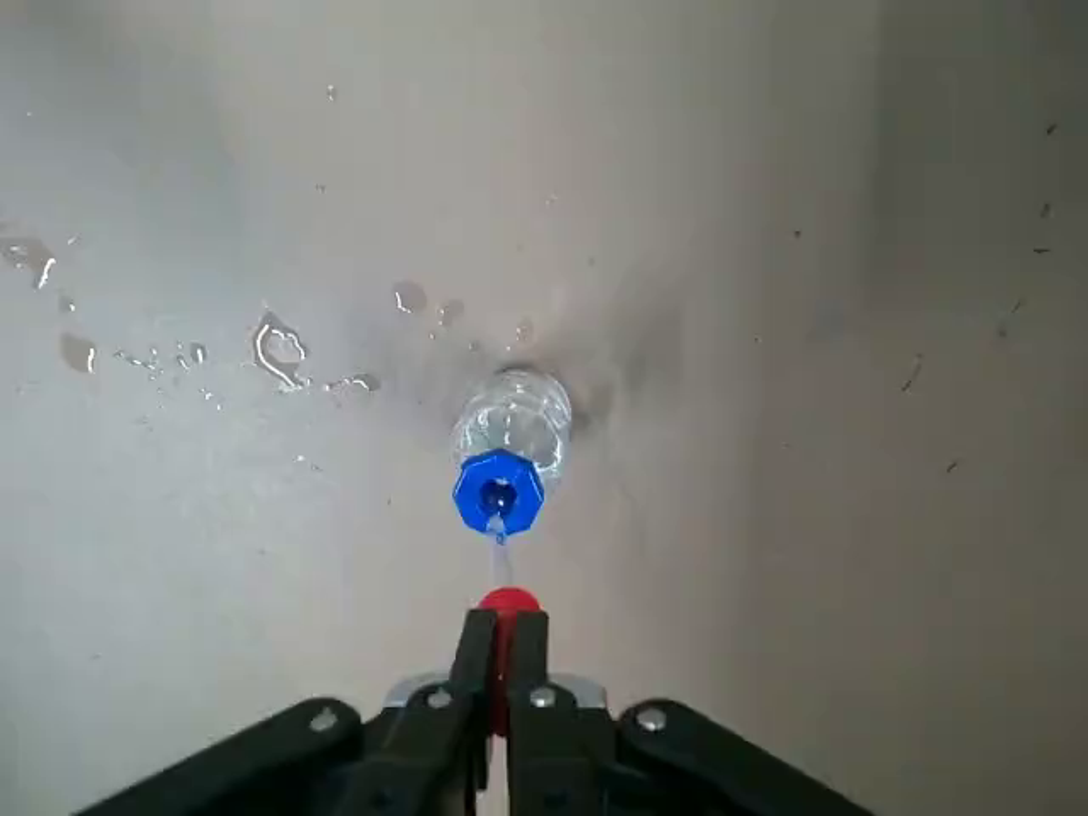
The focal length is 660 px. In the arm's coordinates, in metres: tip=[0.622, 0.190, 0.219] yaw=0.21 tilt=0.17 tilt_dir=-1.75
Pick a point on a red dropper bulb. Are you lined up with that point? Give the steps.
Red dropper bulb: at (505, 602)
Spot straight below the gripper: (547, 451)
Offset right in the image ≈ -0.001 m
Offset up in the image ≈ 0.008 m (as if seen from straight overhead; perspective puts the point's pixel below the landing spot)
Image right, in the arm's axes = (cos(yaw), sin(yaw)) = (cos(0.21), sin(0.21)) = (0.978, 0.208)
Image up, in the arm's axes = (-sin(yaw), cos(yaw)) = (-0.208, 0.978)
Move = offset right × image right + offset up × image up = -0.001 × (0.978, 0.208) + 0.008 × (-0.208, 0.978) = (-0.003, 0.008) m
Goal = tip + move = (0.622, 0.190) + (-0.003, 0.008) = (0.619, 0.198) m
Length of the move = √((-0.003)² + 0.008²) = 0.009 m
Lined up (within 0.02 m)? 0.009 < 0.02, so yes
